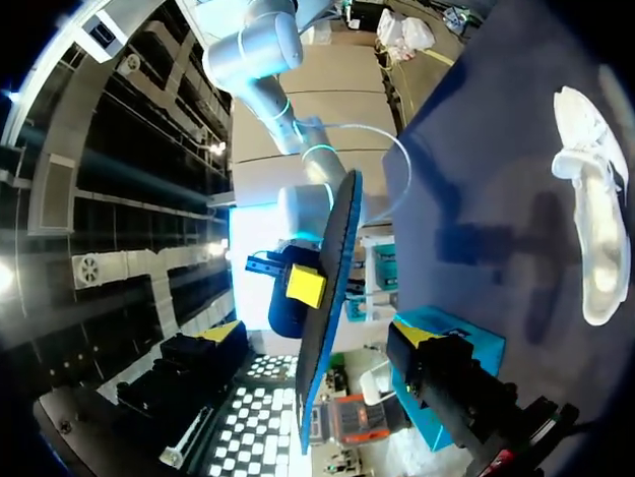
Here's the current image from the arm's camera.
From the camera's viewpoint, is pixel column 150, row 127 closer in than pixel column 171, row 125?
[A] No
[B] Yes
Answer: B
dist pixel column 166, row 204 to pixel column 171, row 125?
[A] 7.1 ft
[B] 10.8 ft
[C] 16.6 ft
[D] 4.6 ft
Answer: A
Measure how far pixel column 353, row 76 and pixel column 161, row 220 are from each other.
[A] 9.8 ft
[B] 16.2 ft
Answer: B
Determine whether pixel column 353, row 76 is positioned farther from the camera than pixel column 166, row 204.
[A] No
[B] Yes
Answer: A
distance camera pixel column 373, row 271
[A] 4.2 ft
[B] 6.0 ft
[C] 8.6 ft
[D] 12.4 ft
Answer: B
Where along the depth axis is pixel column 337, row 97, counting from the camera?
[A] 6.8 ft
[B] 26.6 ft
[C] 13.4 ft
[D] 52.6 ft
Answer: A
